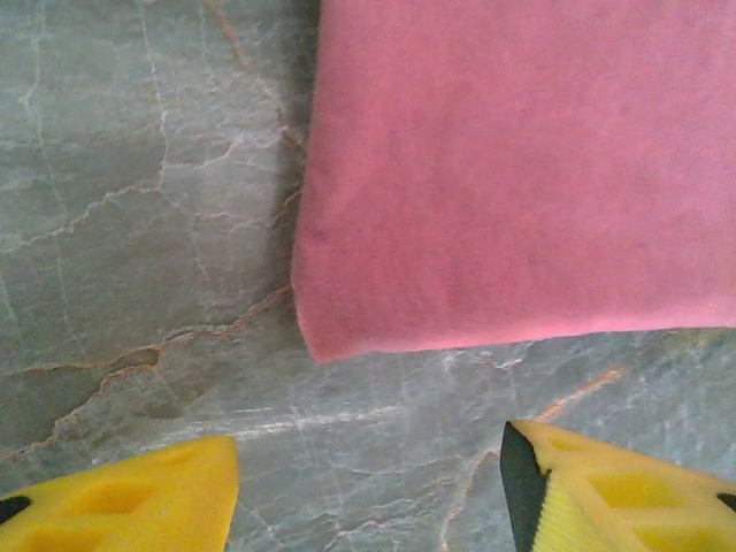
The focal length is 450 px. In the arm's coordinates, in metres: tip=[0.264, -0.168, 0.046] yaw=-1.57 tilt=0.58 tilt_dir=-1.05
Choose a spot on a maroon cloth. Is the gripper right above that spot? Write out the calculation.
Maroon cloth: pixel (522, 161)
Spot straight below the gripper: (310, 388)
Error right in the picture ~ 0.064 m
Error up in the picture ~ 0.060 m
Picture right, in the arm's axes = (cos(yaw), sin(yaw)) = (cos(-1.57), sin(-1.57)) = (0.001, -1.000)
Picture up, in the arm's axes = (-sin(yaw), cos(yaw)) = (1.000, 0.001)
Move = error right * picture right + error up * picture up = 0.064 * (0.001, -1.000) + 0.060 * (1.000, 0.001) = (0.060, -0.064) m
Goal = tip + move = (0.264, -0.168) + (0.060, -0.064) = (0.324, -0.232) m
Length of the move = sqrt(0.060**2 + (-0.064)**2) = 0.088 m
Lined up (within 0.02 m)? 0.088 >= 0.02, so no
